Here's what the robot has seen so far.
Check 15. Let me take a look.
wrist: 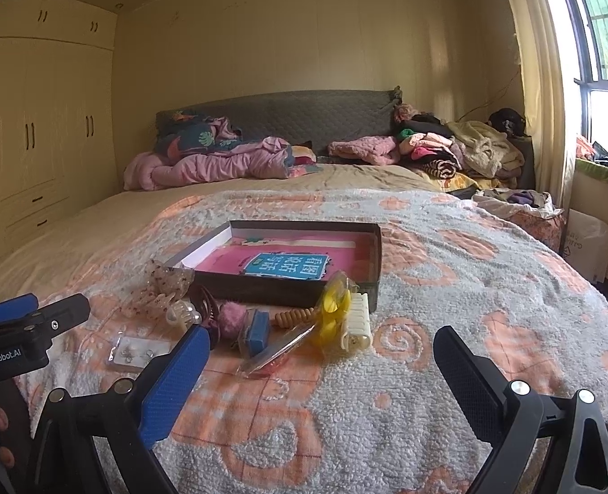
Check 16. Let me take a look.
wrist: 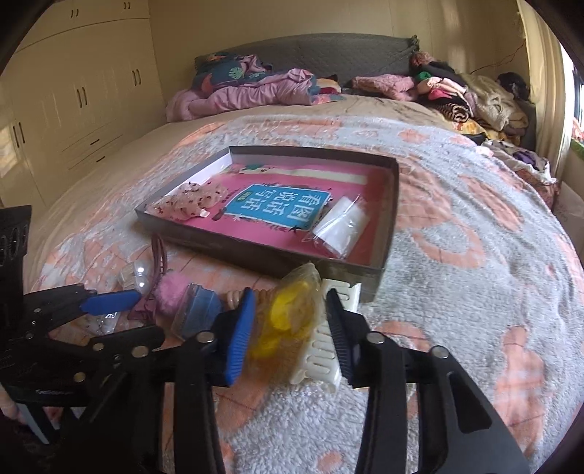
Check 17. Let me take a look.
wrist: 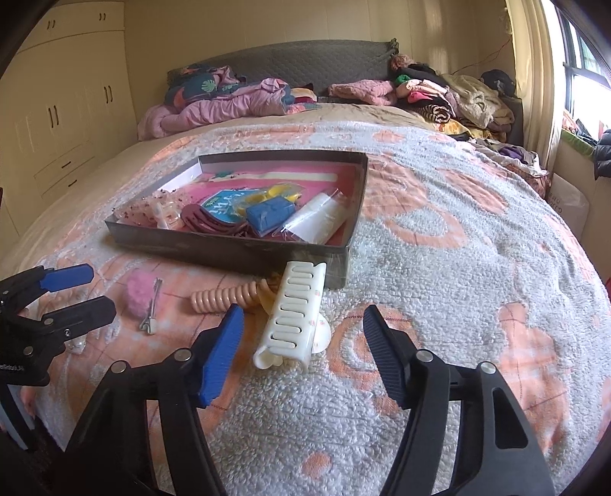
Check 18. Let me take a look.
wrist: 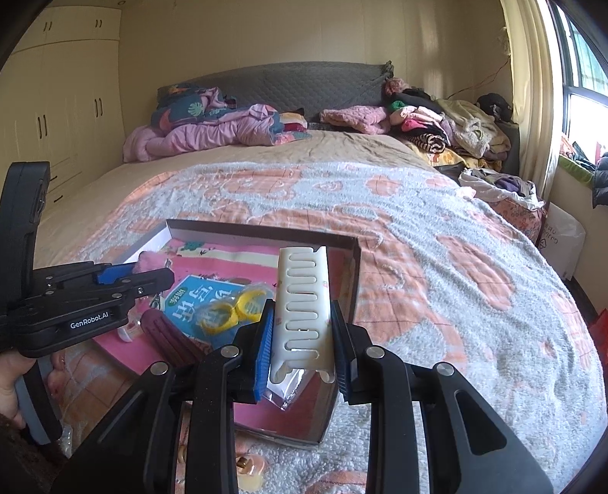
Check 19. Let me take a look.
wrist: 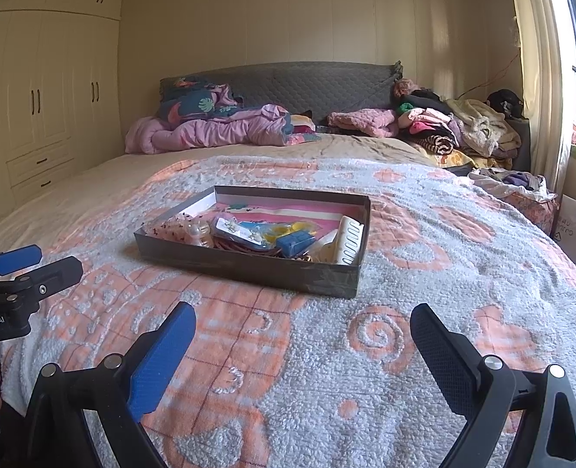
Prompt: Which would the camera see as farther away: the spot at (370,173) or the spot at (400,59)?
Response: spot at (400,59)

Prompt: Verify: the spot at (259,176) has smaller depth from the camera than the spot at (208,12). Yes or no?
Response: Yes.

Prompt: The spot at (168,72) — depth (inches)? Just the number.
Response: 83.2

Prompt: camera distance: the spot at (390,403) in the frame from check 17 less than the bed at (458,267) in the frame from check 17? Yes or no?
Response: Yes.

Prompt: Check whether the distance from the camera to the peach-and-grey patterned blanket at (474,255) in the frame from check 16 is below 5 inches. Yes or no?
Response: No.

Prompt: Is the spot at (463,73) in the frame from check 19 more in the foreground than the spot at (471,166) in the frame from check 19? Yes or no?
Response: No.

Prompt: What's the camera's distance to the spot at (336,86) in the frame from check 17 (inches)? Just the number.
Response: 53.5

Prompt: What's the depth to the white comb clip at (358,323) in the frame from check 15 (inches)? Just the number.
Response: 9.7

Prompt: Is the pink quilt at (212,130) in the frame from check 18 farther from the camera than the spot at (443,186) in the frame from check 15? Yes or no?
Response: No.

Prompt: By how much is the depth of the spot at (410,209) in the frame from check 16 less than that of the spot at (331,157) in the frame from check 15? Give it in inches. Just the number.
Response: 67.8

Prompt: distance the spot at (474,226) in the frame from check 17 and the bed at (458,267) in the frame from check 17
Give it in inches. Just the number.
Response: 3.5

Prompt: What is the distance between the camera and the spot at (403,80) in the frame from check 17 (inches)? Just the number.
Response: 47.4

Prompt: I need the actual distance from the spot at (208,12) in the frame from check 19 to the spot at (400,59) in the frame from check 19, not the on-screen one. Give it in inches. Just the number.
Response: 73.8

